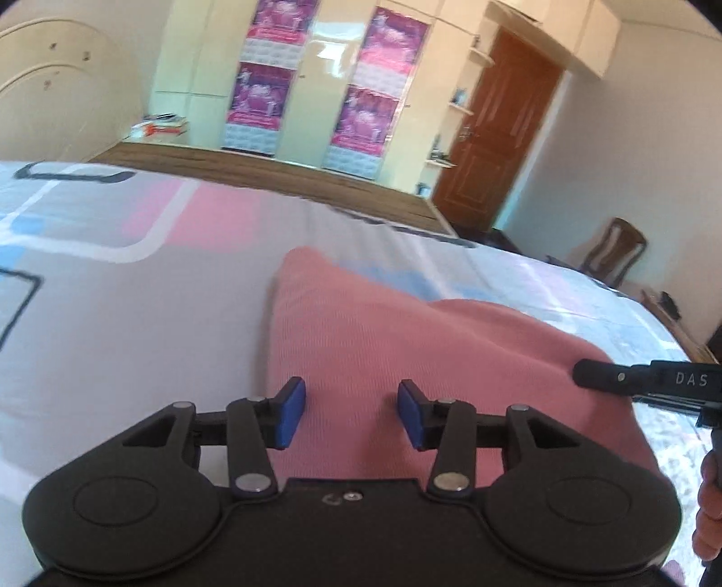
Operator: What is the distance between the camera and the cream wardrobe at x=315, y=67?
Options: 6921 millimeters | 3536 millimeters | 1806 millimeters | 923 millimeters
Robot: 1806 millimeters
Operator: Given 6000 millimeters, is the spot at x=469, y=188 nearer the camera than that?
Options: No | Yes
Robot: Yes
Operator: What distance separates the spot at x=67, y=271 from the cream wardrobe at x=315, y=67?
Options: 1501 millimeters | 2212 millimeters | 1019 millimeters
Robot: 2212 millimeters
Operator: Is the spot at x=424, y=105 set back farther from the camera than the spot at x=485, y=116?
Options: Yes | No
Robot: No
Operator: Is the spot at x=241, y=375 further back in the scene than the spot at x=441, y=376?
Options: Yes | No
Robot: Yes
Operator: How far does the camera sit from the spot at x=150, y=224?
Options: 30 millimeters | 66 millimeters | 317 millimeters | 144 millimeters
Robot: 317 millimeters
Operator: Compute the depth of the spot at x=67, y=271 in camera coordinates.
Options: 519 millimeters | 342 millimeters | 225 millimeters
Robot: 225 millimeters
